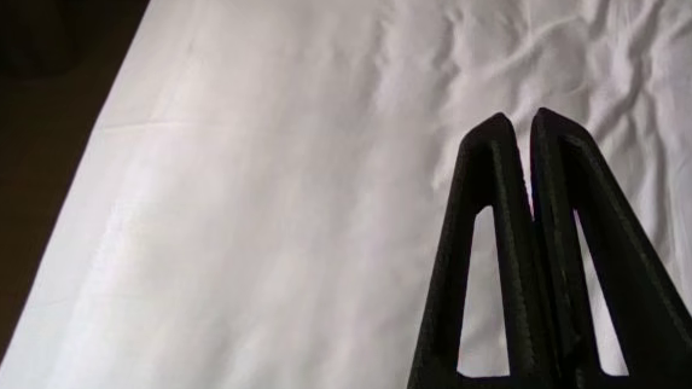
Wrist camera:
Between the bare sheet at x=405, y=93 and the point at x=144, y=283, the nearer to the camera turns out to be the point at x=144, y=283.
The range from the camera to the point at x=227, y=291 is 58.7 cm.
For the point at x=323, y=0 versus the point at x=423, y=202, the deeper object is the point at x=323, y=0.
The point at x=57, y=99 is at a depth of 151.5 cm.
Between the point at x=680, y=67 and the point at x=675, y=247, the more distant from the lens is the point at x=680, y=67.
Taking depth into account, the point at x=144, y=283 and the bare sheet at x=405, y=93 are 26.8 cm apart.
